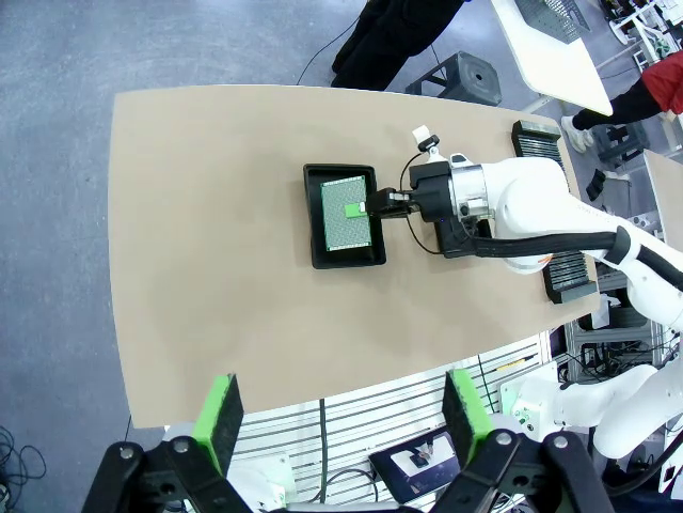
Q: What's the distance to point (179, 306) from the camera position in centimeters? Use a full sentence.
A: From the lens, point (179, 306) is about 58.3 centimeters away.
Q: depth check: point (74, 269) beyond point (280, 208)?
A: yes
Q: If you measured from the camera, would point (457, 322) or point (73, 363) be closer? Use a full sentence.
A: Of point (457, 322) and point (73, 363), the shallower in depth is point (457, 322).
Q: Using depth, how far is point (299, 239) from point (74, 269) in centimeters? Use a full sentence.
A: As the crow flies, point (299, 239) to point (74, 269) is 111.1 centimeters.
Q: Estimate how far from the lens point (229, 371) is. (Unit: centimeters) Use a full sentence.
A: Point (229, 371) lies at roughly 59.5 centimeters from the camera.
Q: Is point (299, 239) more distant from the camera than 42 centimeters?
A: yes
